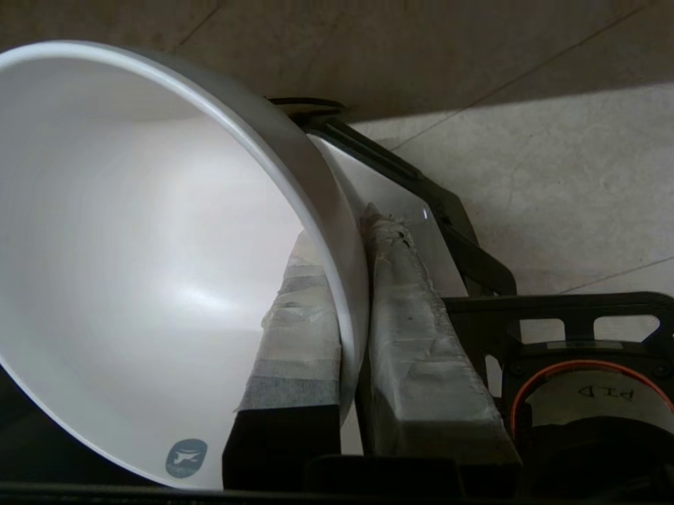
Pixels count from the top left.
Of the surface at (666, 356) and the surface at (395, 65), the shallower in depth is the surface at (666, 356).
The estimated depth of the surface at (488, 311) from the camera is 30.0 centimeters.
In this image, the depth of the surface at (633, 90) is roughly 60.9 centimeters.
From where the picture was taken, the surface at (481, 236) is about 75.8 centimeters away.
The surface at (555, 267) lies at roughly 74.5 centimeters from the camera.
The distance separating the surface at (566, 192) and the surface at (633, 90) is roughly 15.3 centimeters.
